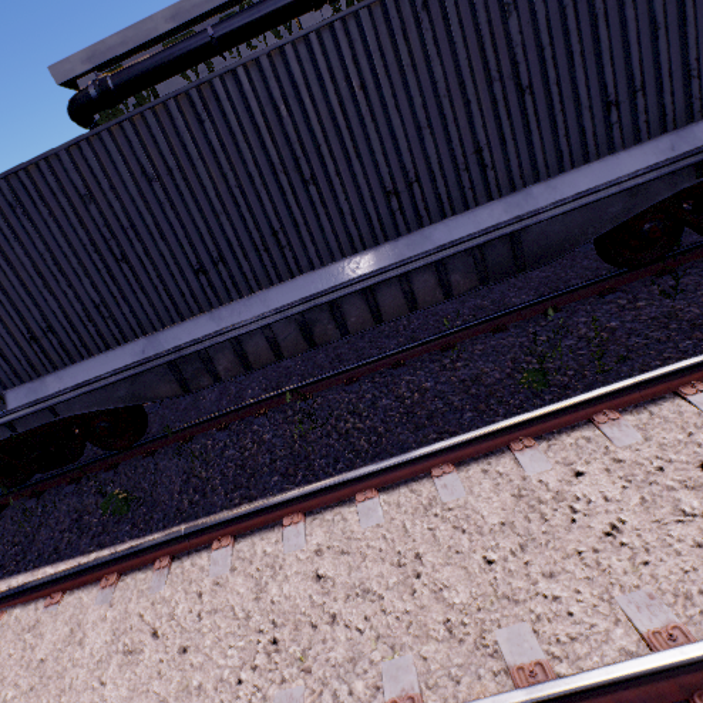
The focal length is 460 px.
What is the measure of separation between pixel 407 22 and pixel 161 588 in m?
6.10

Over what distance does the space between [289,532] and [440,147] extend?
14.5 ft

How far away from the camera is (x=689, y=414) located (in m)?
3.88

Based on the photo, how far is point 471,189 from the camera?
213 inches

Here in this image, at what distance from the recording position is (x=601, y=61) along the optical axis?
5015 millimetres

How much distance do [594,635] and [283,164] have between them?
499cm

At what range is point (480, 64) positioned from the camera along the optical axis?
496 cm

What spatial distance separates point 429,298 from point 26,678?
5.49 metres

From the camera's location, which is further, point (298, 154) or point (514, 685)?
point (298, 154)

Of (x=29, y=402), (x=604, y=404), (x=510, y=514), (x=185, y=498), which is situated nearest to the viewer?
(x=510, y=514)

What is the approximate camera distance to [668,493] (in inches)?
131

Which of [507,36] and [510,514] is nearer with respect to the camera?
[510,514]

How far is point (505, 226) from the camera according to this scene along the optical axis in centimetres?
541

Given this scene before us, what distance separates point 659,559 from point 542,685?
1169 millimetres

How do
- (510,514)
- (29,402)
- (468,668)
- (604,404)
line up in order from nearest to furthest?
(468,668), (510,514), (604,404), (29,402)

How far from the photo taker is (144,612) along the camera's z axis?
12.8 ft

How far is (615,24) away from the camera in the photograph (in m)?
4.92

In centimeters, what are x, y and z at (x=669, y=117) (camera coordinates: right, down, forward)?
(347, -258, 527)

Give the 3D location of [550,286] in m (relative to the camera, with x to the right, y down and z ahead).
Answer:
(2.92, -0.97, 7.02)

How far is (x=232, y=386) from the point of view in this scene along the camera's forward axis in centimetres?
793

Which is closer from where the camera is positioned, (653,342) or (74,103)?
(653,342)

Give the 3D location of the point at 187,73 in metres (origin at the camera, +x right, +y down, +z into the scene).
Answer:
(-7.38, -12.45, 19.76)

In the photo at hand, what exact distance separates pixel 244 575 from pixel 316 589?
0.76 m
